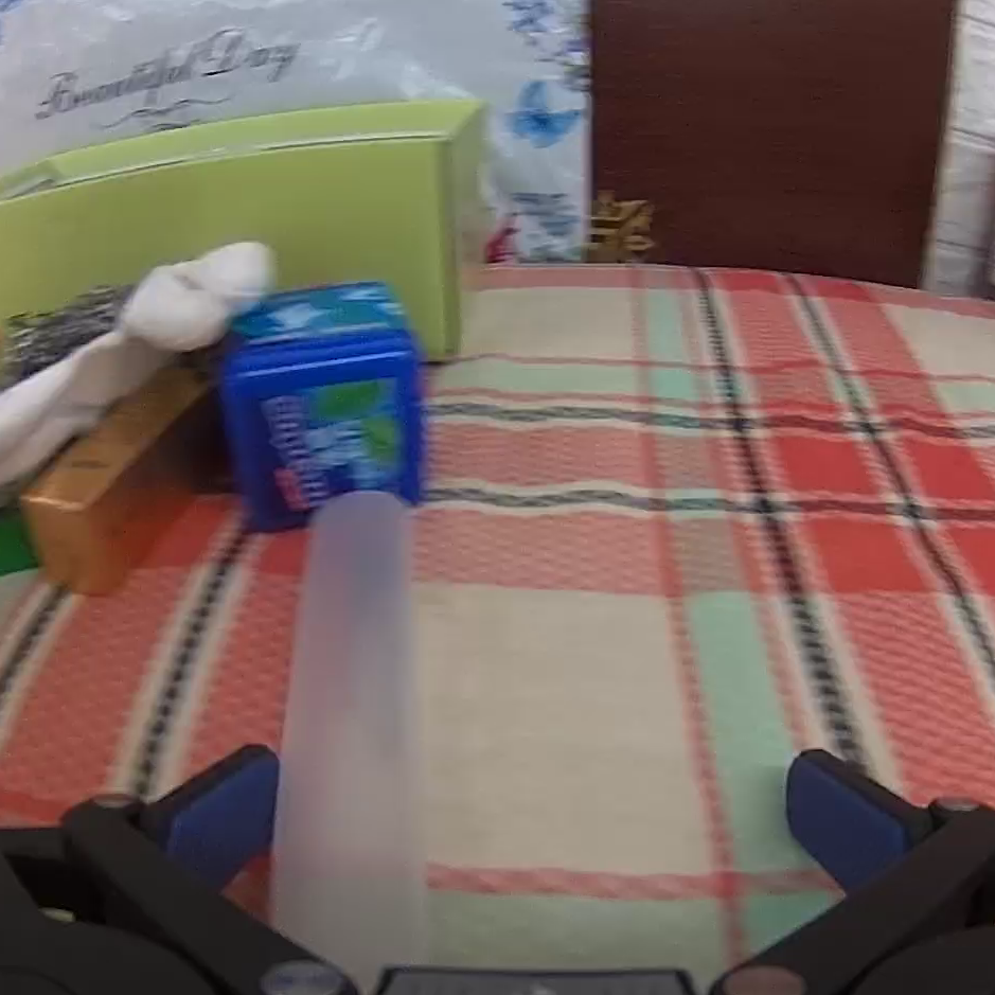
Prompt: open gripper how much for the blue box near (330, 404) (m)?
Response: Roughly 0.054 m.

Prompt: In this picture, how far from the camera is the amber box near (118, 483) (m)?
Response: It's roughly 0.193 m from the lens.

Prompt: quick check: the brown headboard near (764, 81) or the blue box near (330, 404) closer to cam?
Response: The blue box is nearer.

